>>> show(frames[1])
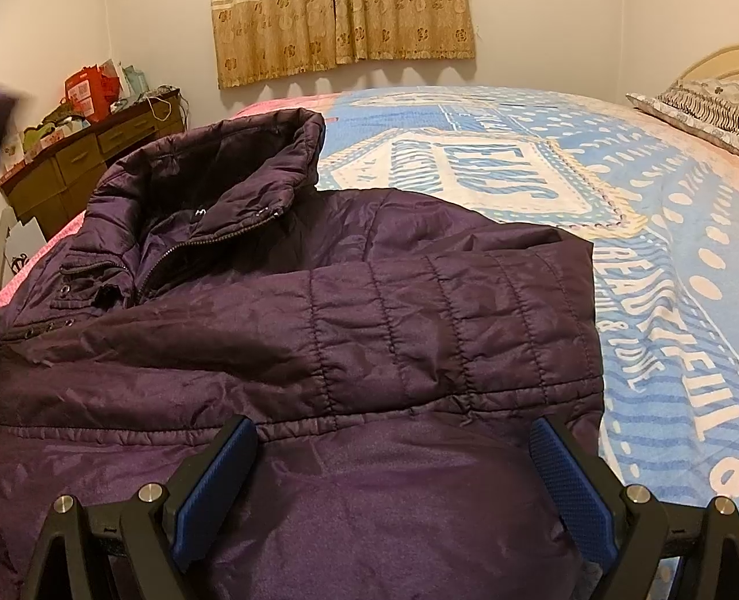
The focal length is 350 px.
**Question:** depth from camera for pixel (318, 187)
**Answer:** 0.382 m

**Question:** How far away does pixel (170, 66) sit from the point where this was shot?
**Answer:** 1.603 m

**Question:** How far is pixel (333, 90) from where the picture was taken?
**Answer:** 1.770 m

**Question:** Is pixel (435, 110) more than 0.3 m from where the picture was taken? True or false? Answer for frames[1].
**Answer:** true

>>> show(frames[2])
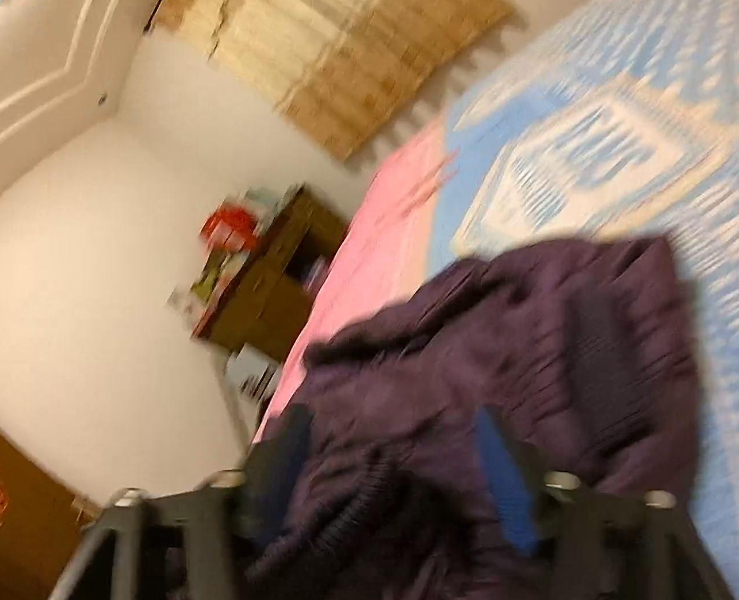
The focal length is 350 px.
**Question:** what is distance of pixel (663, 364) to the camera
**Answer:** 0.118 m

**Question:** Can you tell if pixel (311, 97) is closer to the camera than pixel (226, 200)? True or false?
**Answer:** true

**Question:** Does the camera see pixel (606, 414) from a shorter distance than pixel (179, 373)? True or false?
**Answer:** true

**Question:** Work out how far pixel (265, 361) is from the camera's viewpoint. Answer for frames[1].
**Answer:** 0.122 m

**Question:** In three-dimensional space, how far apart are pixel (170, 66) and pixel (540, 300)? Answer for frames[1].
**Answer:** 2.489 m

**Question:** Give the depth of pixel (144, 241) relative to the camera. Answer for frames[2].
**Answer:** 1.972 m

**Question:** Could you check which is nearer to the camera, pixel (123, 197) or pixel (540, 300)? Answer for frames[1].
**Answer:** pixel (540, 300)

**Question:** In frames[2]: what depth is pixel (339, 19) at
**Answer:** 1.496 m

